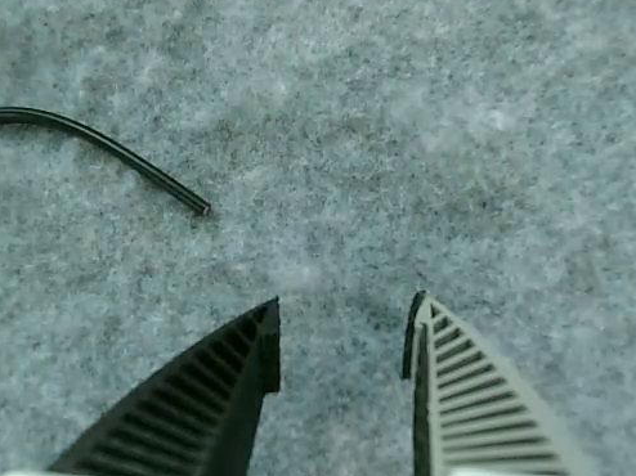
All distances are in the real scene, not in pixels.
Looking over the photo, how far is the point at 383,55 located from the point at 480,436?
87 millimetres

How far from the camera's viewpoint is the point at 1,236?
0.474 feet

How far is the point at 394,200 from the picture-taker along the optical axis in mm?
132

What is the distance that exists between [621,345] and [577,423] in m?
0.019

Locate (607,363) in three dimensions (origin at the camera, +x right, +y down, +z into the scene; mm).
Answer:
(60, 26, 124)

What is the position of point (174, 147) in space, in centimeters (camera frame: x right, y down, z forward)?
(-3.5, -2.2, 13.9)

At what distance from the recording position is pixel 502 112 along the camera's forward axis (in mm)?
130

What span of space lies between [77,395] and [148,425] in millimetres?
62

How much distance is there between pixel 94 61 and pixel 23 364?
0.252 ft

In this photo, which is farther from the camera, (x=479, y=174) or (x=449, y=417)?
(x=479, y=174)

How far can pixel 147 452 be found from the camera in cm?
8.3

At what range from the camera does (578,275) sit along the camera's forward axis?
0.125 metres

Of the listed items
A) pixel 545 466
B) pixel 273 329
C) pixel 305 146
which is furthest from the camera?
pixel 305 146

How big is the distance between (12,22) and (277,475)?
13.0cm

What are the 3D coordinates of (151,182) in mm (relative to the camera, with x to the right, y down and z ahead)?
(-40, -14, 140)

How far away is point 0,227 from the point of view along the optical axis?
145 millimetres

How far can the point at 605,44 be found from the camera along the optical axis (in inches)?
5.02

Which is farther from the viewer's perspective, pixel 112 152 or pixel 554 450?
pixel 112 152

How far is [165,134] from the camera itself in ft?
0.459

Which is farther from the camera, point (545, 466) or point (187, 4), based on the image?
point (187, 4)

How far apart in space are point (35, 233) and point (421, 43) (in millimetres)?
104

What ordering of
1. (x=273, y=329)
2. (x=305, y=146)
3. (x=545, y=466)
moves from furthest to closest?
(x=305, y=146), (x=273, y=329), (x=545, y=466)

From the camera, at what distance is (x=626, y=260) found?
124mm
